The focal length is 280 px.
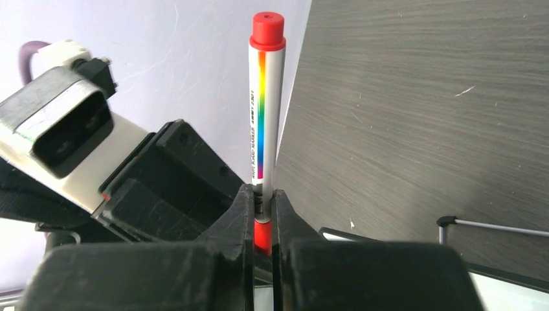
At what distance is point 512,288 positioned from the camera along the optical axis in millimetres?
177

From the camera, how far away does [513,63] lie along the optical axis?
1.056 ft

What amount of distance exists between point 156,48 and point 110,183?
56.2cm

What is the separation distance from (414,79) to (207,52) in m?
0.468

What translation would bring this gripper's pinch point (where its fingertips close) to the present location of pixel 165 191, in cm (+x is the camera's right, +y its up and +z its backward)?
(-6.1, -0.2, -2.0)

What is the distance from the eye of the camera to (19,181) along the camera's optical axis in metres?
0.174

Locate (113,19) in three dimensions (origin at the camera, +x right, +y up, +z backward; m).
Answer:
(-0.323, 0.287, -0.569)

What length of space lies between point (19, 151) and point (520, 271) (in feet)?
1.492

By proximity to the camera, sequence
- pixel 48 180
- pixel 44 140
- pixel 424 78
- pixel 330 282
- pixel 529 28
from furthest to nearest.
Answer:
pixel 424 78, pixel 529 28, pixel 48 180, pixel 44 140, pixel 330 282

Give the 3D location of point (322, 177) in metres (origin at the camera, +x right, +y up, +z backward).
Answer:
(0.115, -0.042, -0.621)

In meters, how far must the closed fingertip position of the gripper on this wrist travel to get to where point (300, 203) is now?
0.560

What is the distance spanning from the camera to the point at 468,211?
1.179 ft

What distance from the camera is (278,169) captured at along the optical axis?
0.793m

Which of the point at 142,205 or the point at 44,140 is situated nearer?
the point at 44,140

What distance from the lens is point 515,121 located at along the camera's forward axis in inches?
12.58

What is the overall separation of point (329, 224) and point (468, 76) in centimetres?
36.5

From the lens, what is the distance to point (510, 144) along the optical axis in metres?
0.322

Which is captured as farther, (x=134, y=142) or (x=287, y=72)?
(x=287, y=72)

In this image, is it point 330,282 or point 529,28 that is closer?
point 330,282

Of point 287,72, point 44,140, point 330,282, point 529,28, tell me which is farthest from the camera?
point 287,72

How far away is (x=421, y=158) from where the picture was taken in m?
0.418

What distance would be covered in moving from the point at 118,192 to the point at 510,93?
41.2 cm

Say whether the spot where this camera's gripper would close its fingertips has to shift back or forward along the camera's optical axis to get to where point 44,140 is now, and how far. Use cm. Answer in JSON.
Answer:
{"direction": "back", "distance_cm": 2.7}

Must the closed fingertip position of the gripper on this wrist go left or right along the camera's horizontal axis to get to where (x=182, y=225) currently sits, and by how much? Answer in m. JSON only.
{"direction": "left", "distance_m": 0.047}

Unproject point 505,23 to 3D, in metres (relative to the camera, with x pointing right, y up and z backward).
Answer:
(0.279, 0.162, -0.330)

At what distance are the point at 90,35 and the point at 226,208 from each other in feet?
1.888

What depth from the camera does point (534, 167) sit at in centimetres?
30.3
